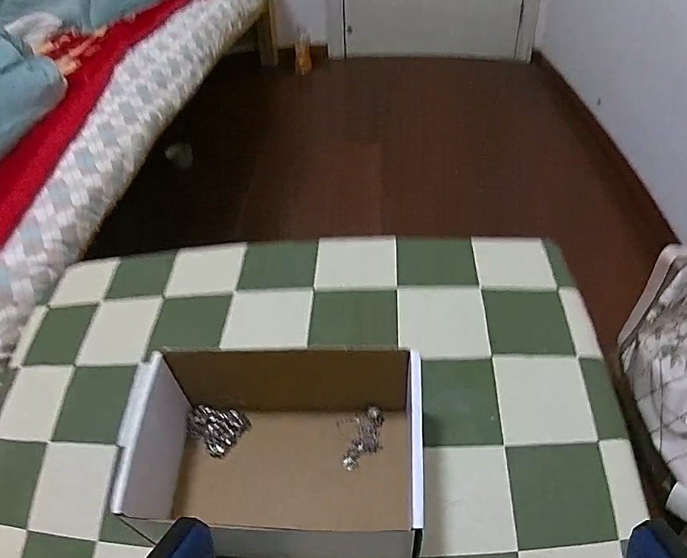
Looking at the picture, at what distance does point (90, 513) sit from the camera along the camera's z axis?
12.08 inches

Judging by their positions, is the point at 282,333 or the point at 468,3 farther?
the point at 468,3

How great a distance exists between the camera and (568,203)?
1258 mm

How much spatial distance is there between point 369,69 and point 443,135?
690 millimetres

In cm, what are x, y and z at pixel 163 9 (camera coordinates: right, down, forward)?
(-57.9, -85.9, 132.1)

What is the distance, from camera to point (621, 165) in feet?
4.324

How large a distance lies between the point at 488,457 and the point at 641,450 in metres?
0.580

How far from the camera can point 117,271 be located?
496 mm

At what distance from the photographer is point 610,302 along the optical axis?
3.246 ft

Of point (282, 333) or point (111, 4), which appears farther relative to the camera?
point (111, 4)

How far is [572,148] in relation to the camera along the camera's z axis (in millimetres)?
1481

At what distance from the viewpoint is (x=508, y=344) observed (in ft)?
1.270

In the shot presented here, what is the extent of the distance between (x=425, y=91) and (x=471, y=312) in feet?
5.222

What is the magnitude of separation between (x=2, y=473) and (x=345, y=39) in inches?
85.26

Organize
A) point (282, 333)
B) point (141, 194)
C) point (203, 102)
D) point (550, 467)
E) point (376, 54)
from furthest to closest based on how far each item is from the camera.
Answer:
point (376, 54) → point (203, 102) → point (141, 194) → point (282, 333) → point (550, 467)

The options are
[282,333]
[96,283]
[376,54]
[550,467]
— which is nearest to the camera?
[550,467]

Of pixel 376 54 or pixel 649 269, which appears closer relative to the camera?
pixel 649 269

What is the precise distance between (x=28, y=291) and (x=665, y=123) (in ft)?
4.501

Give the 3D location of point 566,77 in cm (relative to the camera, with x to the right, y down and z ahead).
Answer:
(83.6, -84.5, 173.9)

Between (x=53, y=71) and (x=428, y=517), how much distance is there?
99.6cm

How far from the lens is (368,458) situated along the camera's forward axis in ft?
1.062

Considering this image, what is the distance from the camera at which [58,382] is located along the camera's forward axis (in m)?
0.398

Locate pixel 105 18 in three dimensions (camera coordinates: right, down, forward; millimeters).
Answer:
(-861, -955, 1450)
